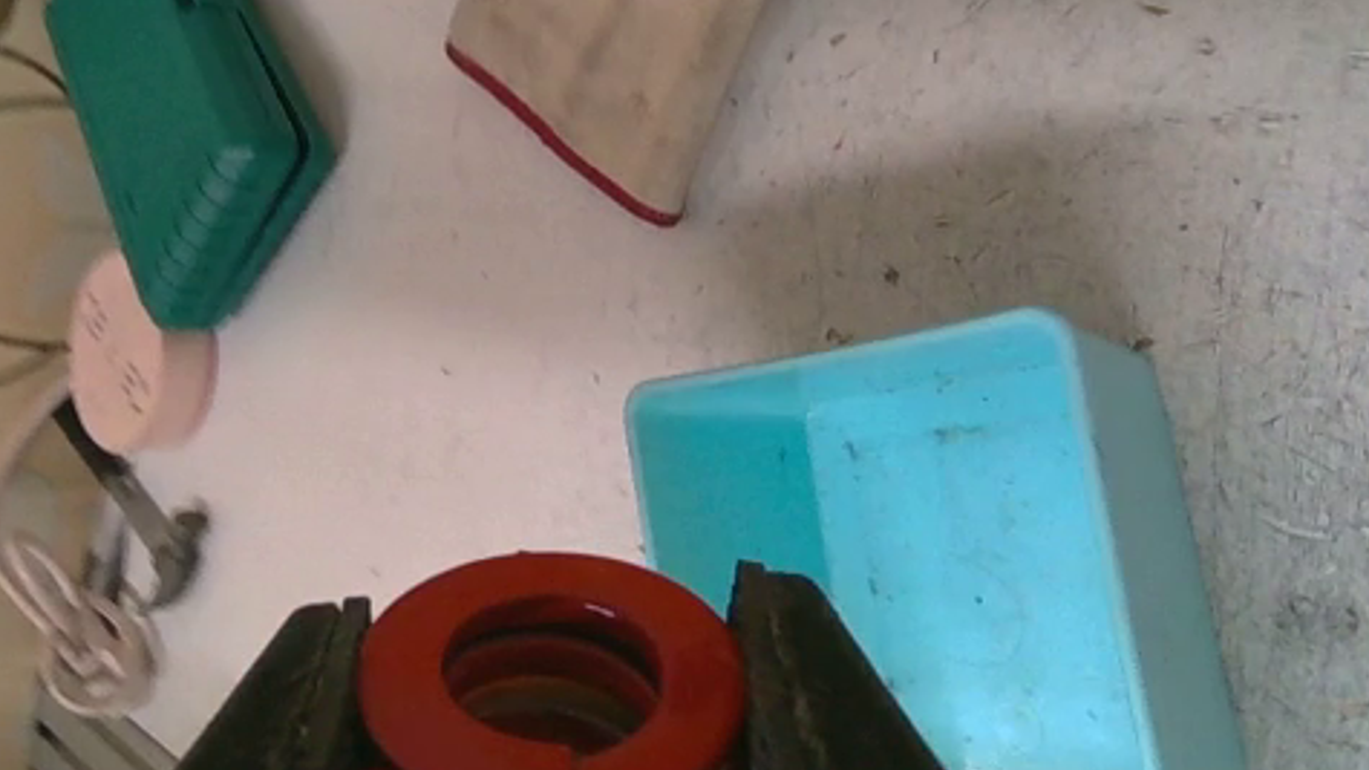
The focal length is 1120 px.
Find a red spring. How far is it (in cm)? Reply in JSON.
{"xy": [551, 699], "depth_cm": 9.3}
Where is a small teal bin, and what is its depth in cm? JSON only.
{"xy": [969, 483], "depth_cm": 28.2}
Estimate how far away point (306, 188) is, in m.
0.478
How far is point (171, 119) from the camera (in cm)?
48.8
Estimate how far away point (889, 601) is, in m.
0.296
